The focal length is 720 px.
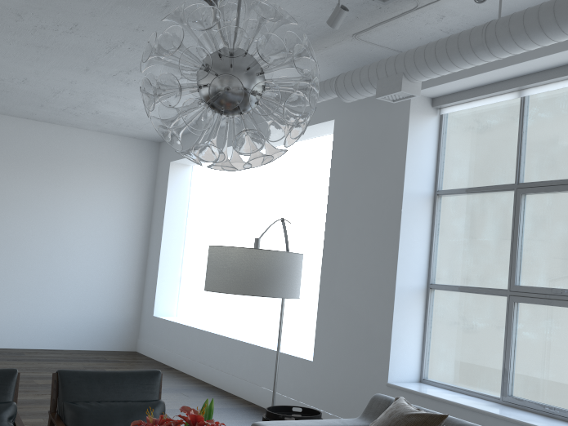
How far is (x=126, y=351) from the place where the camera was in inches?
437

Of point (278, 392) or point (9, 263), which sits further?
point (9, 263)

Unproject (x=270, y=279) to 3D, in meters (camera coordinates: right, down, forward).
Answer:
(-0.06, 0.28, 3.10)

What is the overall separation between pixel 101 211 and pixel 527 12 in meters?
8.27

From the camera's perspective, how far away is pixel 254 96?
6.73 feet

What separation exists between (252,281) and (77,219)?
27.1ft

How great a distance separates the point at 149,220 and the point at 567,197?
10.1 meters

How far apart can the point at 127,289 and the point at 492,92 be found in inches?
288

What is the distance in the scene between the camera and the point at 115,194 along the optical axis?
36.4 feet

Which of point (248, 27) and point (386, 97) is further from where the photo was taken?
point (386, 97)

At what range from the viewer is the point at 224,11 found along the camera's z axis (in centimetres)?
217

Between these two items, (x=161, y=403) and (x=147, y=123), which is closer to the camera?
(x=161, y=403)

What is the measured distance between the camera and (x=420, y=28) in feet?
17.1

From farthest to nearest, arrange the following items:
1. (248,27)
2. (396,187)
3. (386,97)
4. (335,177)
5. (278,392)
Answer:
(278,392) → (335,177) → (396,187) → (386,97) → (248,27)

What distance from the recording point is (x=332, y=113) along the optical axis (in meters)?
6.93

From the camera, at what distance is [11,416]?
13.2 ft

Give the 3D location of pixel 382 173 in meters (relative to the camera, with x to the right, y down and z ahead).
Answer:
(0.83, -0.33, 6.08)

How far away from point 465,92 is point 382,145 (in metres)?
0.87

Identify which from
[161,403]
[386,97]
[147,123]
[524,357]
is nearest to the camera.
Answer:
[161,403]

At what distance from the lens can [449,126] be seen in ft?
50.2

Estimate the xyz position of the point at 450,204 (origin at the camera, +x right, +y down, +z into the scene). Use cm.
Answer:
(337, -17, 1446)

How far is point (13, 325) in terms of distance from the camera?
1039 cm

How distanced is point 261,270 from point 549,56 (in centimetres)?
269
